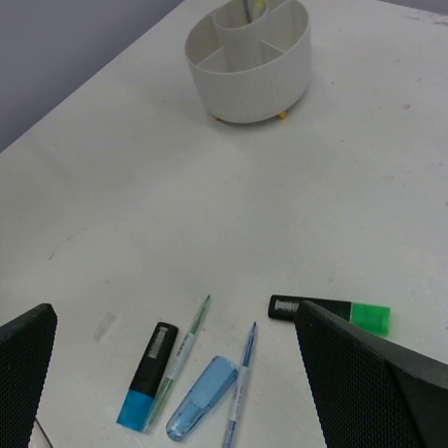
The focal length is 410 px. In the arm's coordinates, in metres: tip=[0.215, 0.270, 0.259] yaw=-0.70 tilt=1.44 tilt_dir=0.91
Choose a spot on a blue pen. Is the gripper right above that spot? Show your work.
Blue pen: at (238, 404)
Spot straight below the gripper: (267, 420)
Offset right in the image ~ -0.023 m
Offset up in the image ~ 0.015 m
Image right, in the arm's axes = (cos(yaw), sin(yaw)) = (cos(-0.70), sin(-0.70)) = (0.765, -0.644)
Image up, in the arm's axes = (-sin(yaw), cos(yaw)) = (0.644, 0.765)
Move = offset right * image right + offset up * image up = -0.023 * (0.765, -0.644) + 0.015 * (0.644, 0.765) = (-0.008, 0.026) m
Goal = tip + move = (0.215, 0.270) + (-0.008, 0.026) = (0.207, 0.296) m
Length of the move = sqrt((-0.008)**2 + 0.026**2) = 0.027 m
Lined up (within 0.02 m)? 0.027 >= 0.02, so no
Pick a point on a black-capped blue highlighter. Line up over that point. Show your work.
Black-capped blue highlighter: at (148, 377)
Spot straight below the gripper: (267, 420)
Offset right in the image ~ -0.106 m
Offset up in the image ~ 0.042 m
Image right, in the arm's axes = (cos(yaw), sin(yaw)) = (cos(-0.70), sin(-0.70)) = (0.765, -0.644)
Image up, in the arm's axes = (-sin(yaw), cos(yaw)) = (0.644, 0.765)
Move = offset right * image right + offset up * image up = -0.106 * (0.765, -0.644) + 0.042 * (0.644, 0.765) = (-0.054, 0.100) m
Goal = tip + move = (0.215, 0.270) + (-0.054, 0.100) = (0.161, 0.370) m
Length of the move = sqrt((-0.054)**2 + 0.100**2) = 0.114 m
Already lined up (within 0.02 m)? 0.114 >= 0.02, so no
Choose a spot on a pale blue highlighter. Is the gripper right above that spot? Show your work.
Pale blue highlighter: at (202, 396)
Spot straight below the gripper: (267, 420)
Offset right in the image ~ -0.054 m
Offset up in the image ~ 0.022 m
Image right, in the arm's axes = (cos(yaw), sin(yaw)) = (cos(-0.70), sin(-0.70)) = (0.765, -0.644)
Image up, in the arm's axes = (-sin(yaw), cos(yaw)) = (0.644, 0.765)
Move = offset right * image right + offset up * image up = -0.054 * (0.765, -0.644) + 0.022 * (0.644, 0.765) = (-0.027, 0.052) m
Goal = tip + move = (0.215, 0.270) + (-0.027, 0.052) = (0.188, 0.322) m
Length of the move = sqrt((-0.027)**2 + 0.052**2) = 0.059 m
Lined up (within 0.02 m)? 0.059 >= 0.02, so no
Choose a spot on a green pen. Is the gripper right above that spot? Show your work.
Green pen: at (189, 346)
Spot straight below the gripper: (267, 420)
Offset right in the image ~ -0.068 m
Offset up in the image ~ 0.072 m
Image right, in the arm's axes = (cos(yaw), sin(yaw)) = (cos(-0.70), sin(-0.70)) = (0.765, -0.644)
Image up, in the arm's axes = (-sin(yaw), cos(yaw)) = (0.644, 0.765)
Move = offset right * image right + offset up * image up = -0.068 * (0.765, -0.644) + 0.072 * (0.644, 0.765) = (-0.006, 0.099) m
Goal = tip + move = (0.215, 0.270) + (-0.006, 0.099) = (0.209, 0.369) m
Length of the move = sqrt((-0.006)**2 + 0.099**2) = 0.099 m
Lined up (within 0.02 m)? 0.099 >= 0.02, so no
